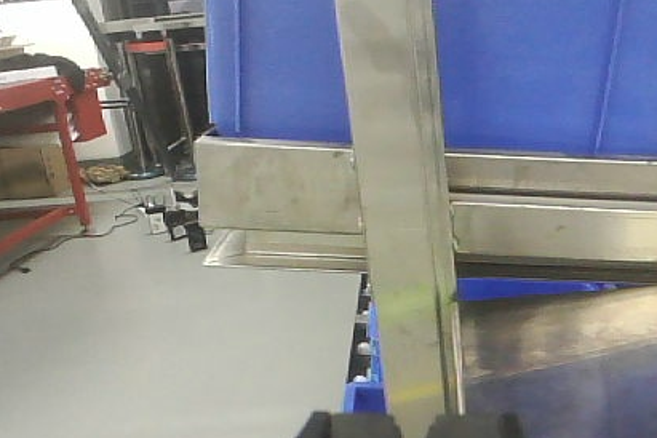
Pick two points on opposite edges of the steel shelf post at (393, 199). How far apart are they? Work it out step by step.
Physical span ≈ 6.1 cm
Edge pixels: (361, 203), (447, 194)
Span in the image = √((447 - 361)² + (203 - 194)²) = 86 px
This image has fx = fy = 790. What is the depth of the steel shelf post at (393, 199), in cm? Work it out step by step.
Distance = focal length × physical span / span in the image = 790 × 6.1 / 86 = 56.0 cm
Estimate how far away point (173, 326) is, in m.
2.75
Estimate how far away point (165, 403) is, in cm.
220.6
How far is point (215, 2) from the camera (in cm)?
60.6
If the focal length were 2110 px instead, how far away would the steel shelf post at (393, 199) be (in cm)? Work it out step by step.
Distance = focal length × physical span / span in the image = 2110 × 6.1 / 86 = 149.7 cm
